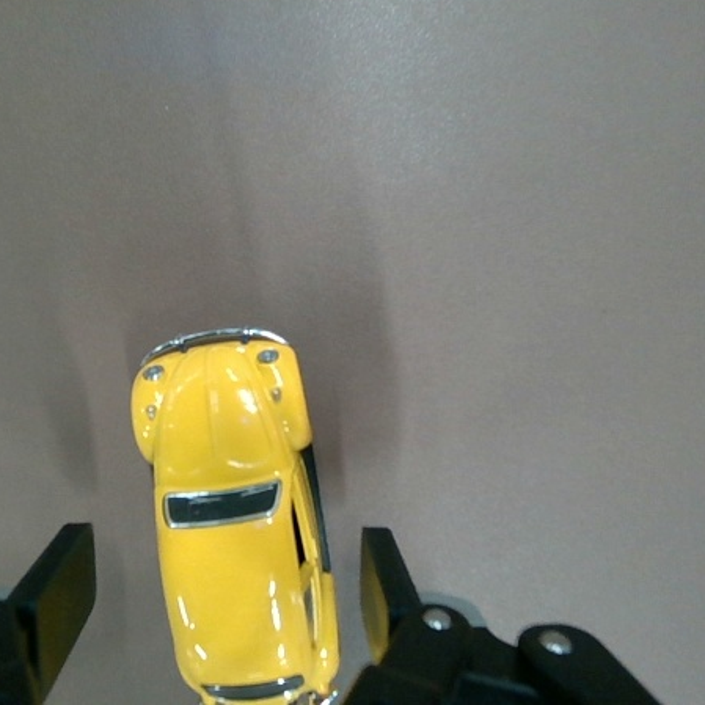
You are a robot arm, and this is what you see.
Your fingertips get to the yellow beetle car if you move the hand 0.2cm to the left, 3.8cm up and 1.0cm back.
